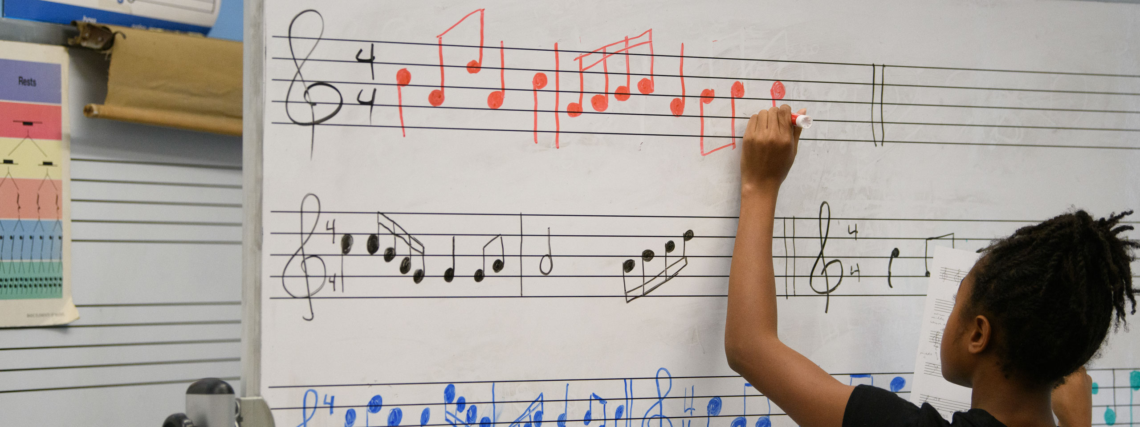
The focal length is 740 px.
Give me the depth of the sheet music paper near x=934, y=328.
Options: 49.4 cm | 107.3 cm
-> 107.3 cm
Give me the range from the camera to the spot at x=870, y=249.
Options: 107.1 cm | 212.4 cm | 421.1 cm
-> 107.1 cm
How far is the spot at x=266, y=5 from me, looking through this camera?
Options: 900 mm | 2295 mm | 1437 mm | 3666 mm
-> 900 mm
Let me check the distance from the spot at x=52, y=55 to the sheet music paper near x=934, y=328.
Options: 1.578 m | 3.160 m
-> 1.578 m
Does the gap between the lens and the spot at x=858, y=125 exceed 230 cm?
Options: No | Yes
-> No
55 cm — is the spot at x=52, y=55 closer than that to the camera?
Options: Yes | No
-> No
